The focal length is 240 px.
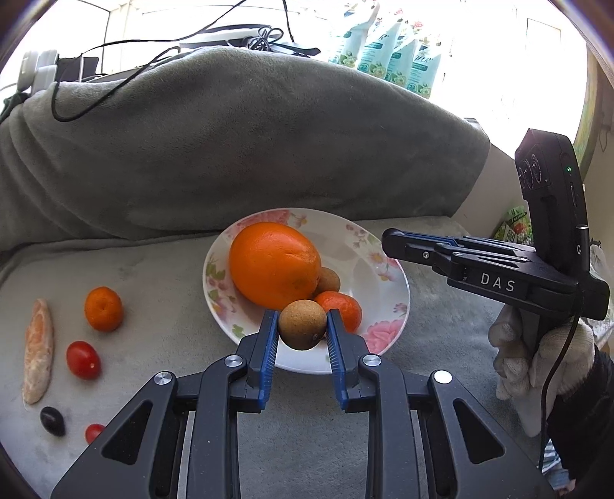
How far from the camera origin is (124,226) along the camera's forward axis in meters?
0.207

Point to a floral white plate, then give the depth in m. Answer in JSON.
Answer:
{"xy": [383, 284], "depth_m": 0.210}

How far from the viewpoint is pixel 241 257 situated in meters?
0.165

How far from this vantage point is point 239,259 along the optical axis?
165mm

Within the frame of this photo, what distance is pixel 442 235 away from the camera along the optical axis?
34.0 centimetres

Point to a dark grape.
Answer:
[53,420]

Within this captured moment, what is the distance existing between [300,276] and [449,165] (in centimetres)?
31.5

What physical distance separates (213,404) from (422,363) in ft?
0.601

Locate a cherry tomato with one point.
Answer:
[83,359]

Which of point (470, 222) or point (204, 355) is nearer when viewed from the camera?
point (204, 355)

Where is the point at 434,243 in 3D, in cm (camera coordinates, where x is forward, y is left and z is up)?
(14.6, -9.2, 0.8)

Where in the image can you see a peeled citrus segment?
(38, 351)

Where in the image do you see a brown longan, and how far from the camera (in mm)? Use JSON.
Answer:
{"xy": [327, 279], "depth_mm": 194}

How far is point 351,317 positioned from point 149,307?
0.549 ft

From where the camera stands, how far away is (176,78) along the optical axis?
0.123 m

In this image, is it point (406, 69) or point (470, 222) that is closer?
point (406, 69)

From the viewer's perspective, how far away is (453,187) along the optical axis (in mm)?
339

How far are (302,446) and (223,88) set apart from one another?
0.268m

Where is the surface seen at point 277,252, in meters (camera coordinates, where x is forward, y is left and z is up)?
(0.158, 0.017, 0.002)

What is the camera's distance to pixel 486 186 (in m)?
0.402

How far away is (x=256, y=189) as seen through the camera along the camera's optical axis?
23.7 cm

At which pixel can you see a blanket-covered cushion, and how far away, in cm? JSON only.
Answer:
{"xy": [230, 153], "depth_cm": 19.0}

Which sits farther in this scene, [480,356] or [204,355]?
[480,356]
